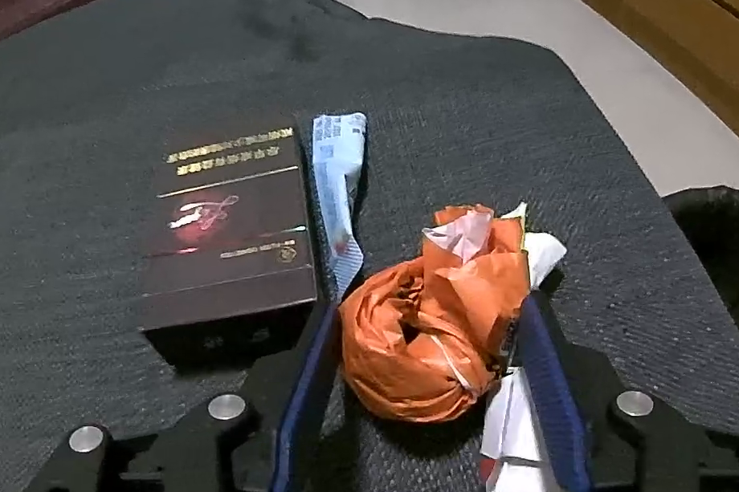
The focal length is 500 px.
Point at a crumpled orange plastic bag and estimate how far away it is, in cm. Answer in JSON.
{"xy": [422, 348], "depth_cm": 10.9}
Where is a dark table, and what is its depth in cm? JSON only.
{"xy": [20, 148], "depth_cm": 21.3}
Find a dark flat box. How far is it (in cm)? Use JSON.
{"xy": [229, 228], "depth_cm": 14.8}
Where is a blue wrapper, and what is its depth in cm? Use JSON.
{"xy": [337, 172], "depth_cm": 17.6}
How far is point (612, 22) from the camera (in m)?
1.460
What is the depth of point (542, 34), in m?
1.419
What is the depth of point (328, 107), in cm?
22.4
